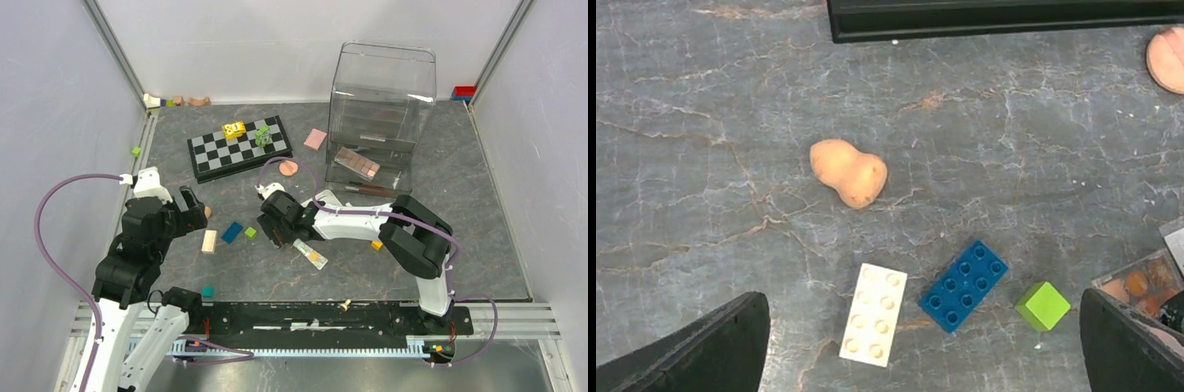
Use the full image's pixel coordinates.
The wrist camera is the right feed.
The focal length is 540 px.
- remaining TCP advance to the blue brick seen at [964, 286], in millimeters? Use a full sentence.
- Depth-wise, along the approach, the blue brick seen at [964, 286] lies in front of the fingers by 134mm.
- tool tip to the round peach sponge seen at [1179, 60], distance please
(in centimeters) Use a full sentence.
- From the end effector fingertips to the round peach sponge seen at [1179, 60] it is 40.5cm.
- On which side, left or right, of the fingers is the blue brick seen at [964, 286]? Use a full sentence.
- To reach the blue brick seen at [964, 286], the hand has to go right.
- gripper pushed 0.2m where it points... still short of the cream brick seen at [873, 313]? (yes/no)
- No.
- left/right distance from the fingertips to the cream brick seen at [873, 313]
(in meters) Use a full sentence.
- With respect to the gripper tips, the lateral displacement of the cream brick seen at [873, 313] is 0.034m left.
